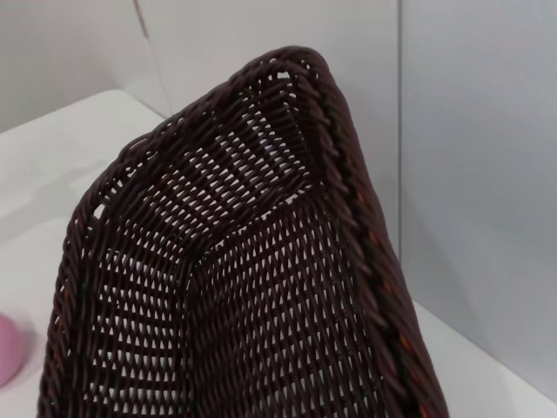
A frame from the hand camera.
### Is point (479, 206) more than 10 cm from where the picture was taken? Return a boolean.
True

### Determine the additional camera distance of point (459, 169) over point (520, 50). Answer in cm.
Estimated 6.8 cm.

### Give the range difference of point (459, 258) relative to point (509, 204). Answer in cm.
Around 6.1 cm deeper.

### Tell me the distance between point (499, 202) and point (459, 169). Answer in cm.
About 2.9 cm, straight-line.

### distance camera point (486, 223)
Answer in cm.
Estimated at 32.1 cm.

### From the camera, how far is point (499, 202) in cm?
Roughly 30.4 cm.

